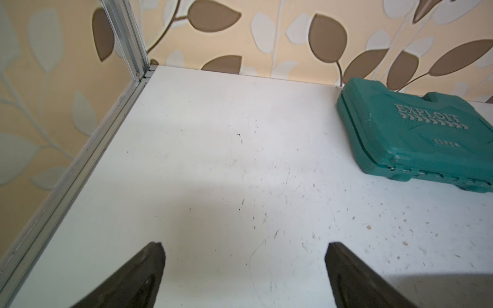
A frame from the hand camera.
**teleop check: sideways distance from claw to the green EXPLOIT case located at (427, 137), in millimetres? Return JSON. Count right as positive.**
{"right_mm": 271}

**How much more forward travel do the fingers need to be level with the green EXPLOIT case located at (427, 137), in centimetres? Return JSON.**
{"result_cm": 17.5}

